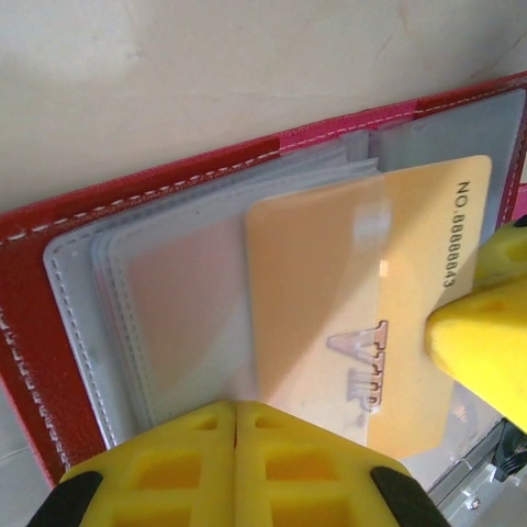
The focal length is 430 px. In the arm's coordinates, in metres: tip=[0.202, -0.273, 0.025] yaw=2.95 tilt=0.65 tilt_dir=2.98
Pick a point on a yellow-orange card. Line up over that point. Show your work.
Yellow-orange card: at (360, 296)
Spot straight below the gripper: (213, 401)
Gap right in the image ≈ 0.028 m
Gap up in the image ≈ 0.025 m
Image right, in the arm's axes = (cos(yaw), sin(yaw)) = (cos(2.95), sin(2.95)) = (-0.982, 0.190)
Image up, in the arm's axes = (-sin(yaw), cos(yaw)) = (-0.190, -0.982)
Move = gap right × image right + gap up × image up = 0.028 × (-0.982, 0.190) + 0.025 × (-0.190, -0.982) = (-0.032, -0.019) m
New position = tip + move = (0.202, -0.273) + (-0.032, -0.019) = (0.170, -0.292) m
Length of the move = √((-0.032)² + (-0.019)²) = 0.037 m
Lined up already (within 0.02 m)? 0.037 ≥ 0.02, so no
